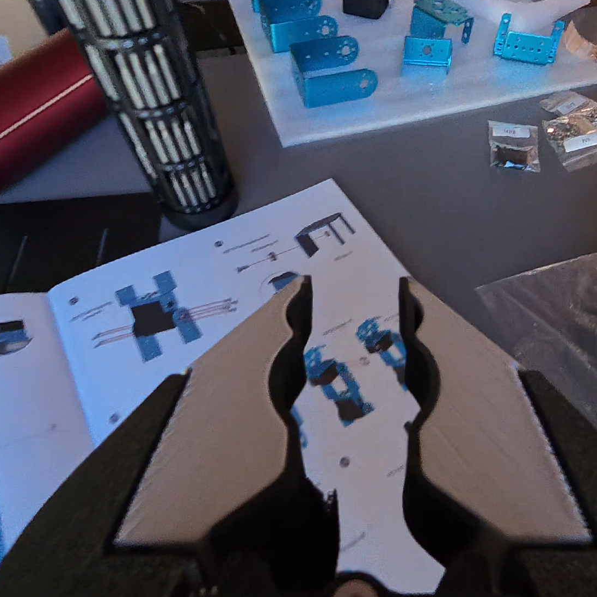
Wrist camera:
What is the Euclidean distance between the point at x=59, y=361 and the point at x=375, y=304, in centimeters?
19.1 cm
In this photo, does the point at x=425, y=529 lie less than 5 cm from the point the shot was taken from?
no
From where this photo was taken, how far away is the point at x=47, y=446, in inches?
9.5 in
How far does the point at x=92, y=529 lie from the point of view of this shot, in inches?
2.6 in
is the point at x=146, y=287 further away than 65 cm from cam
no
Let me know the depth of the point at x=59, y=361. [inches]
11.0 in
